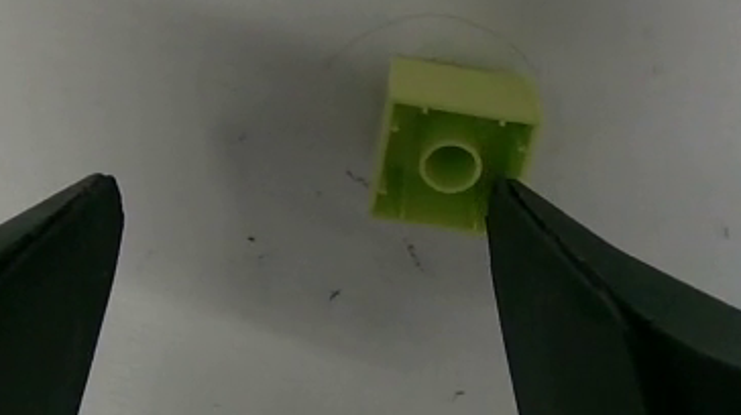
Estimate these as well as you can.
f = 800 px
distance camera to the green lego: 0.17m
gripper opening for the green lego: 0.03m
